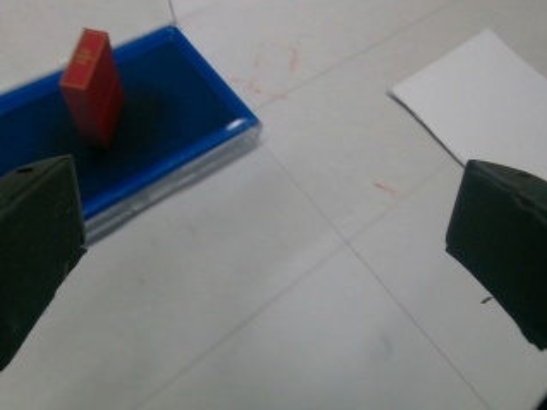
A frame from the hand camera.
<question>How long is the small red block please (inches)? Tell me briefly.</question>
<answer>I'd say 2 inches.</answer>
